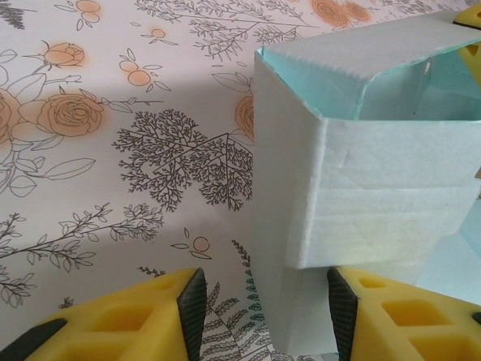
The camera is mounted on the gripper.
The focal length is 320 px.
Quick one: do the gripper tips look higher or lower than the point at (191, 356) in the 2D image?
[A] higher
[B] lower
A
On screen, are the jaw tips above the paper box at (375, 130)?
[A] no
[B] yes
A
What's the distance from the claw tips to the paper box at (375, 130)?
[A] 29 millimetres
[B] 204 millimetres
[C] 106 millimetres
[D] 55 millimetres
D
